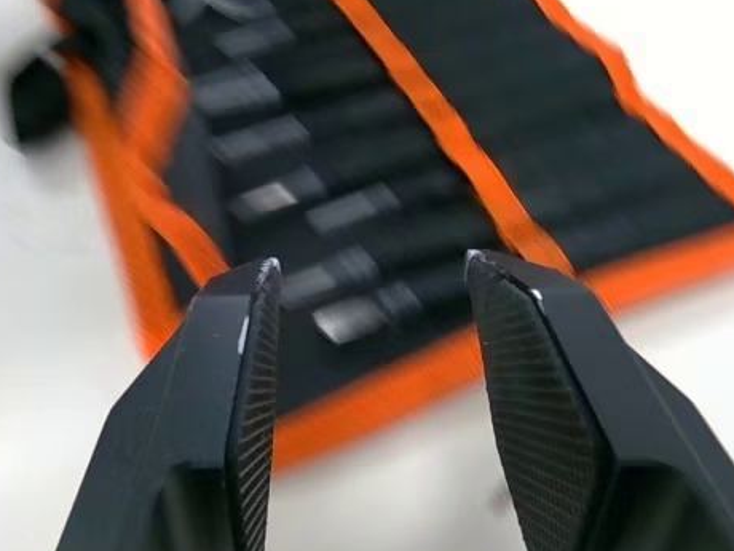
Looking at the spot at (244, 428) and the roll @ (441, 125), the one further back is the roll @ (441, 125).
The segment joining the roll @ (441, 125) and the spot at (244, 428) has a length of 5.4in.
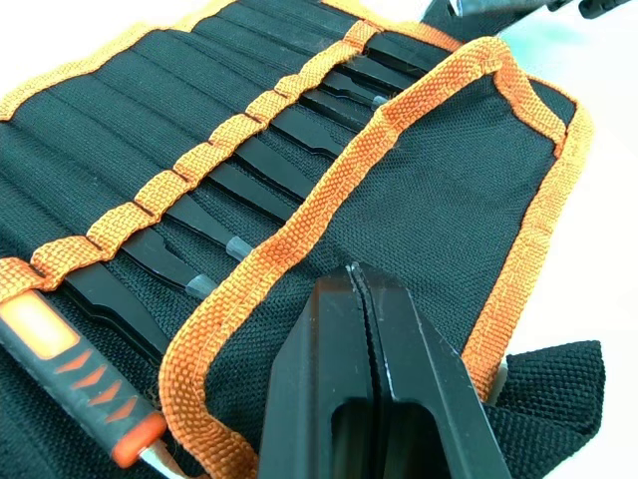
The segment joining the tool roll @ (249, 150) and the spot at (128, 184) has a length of 1.4in.
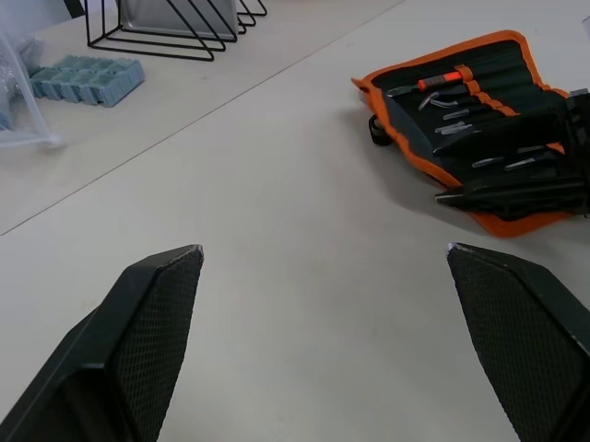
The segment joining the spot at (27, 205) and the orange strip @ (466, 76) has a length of 14.7in.
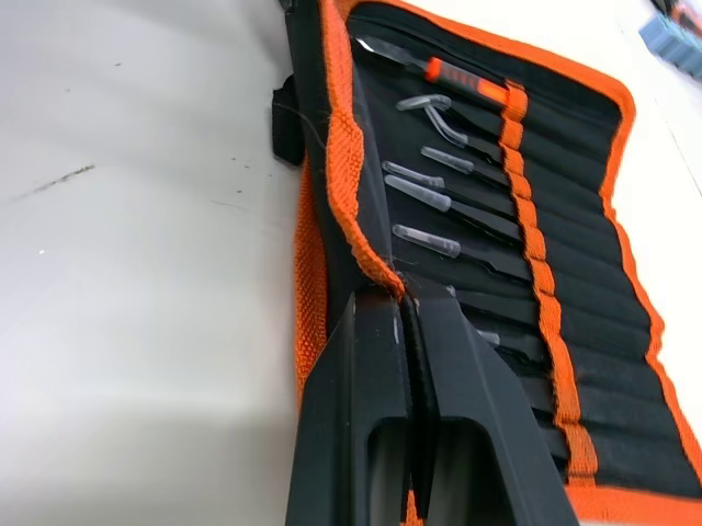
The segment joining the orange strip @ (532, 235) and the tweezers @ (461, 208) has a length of 1.4in.
